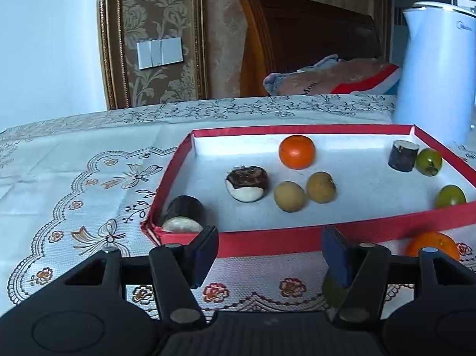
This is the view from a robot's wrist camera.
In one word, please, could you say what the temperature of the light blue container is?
Unknown.
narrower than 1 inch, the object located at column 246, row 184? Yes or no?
No.
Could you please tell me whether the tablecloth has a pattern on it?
Yes, the tablecloth is patterned.
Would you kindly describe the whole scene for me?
A shallow tray with a white inside and red sides sits on a patterned tablecloth, holding several small round items in orange, brown, green and dark colours. Black gripper fingers reach in from the bottom of the picture, with a couple more round items on the cloth near them. A light blue container stands at the right, and patterned fabric and a brown piece of furniture are visible behind the table.
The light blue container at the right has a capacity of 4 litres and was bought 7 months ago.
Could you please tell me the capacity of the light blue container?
The light blue container has a capacity of 4 litres.
